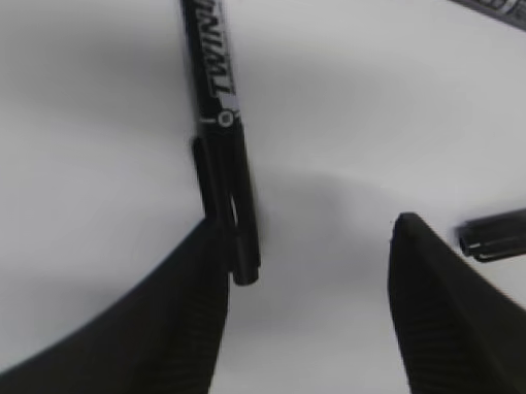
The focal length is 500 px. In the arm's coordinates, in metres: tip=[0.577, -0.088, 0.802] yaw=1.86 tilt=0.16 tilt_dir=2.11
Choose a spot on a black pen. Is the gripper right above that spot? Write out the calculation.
Black pen: pixel (219, 145)
Going straight down, the gripper lands at: (295, 205)
Gap right in the picture ≈ -0.020 m
Gap up in the picture ≈ 0.022 m
Picture right, in the arm's axes = (cos(yaw), sin(yaw)) = (cos(1.86), sin(1.86)) = (-0.285, 0.958)
Picture up, in the arm's axes = (-sin(yaw), cos(yaw)) = (-0.958, -0.285)
Move = gap right × picture right + gap up × picture up = -0.020 × (-0.285, 0.958) + 0.022 × (-0.958, -0.285) = (-0.015, -0.025) m
New position = tip + move = (0.577, -0.088) + (-0.015, -0.025) = (0.562, -0.113) m
Length of the move = √((-0.015)² + (-0.025)²) = 0.029 m
Lined up (within 0.02 m)? 0.029 ≥ 0.02, so no
